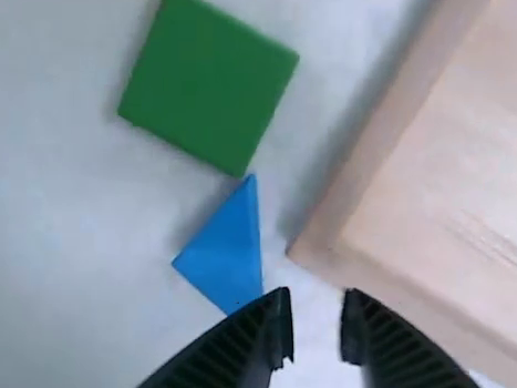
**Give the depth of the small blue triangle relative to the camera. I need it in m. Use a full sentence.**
From the lens, the small blue triangle is about 0.143 metres away.

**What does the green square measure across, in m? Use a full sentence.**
To fit around the green square, the fingers should spread 0.036 metres.

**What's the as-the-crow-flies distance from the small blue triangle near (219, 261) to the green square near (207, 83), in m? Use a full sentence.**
Taking depth into account, the small blue triangle near (219, 261) and the green square near (207, 83) are 0.049 metres apart.

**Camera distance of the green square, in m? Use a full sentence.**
The distance from the camera to the green square is 0.129 metres.

